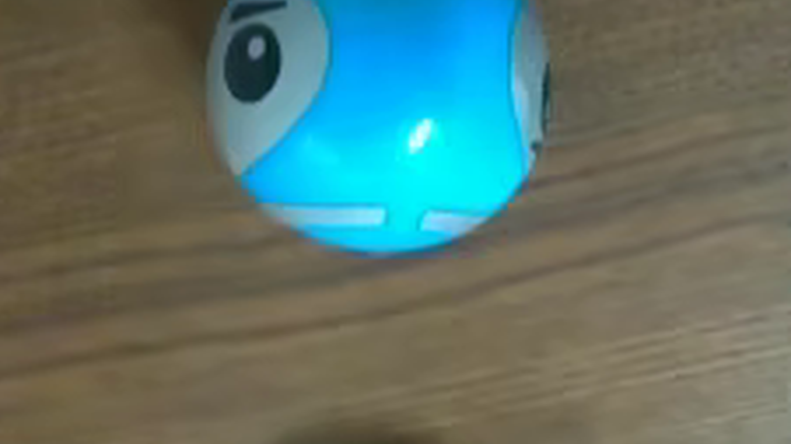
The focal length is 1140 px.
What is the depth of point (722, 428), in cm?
25.4
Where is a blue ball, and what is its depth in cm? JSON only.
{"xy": [379, 50], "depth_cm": 17.9}
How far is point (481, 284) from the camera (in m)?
0.247
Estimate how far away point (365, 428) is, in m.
0.255
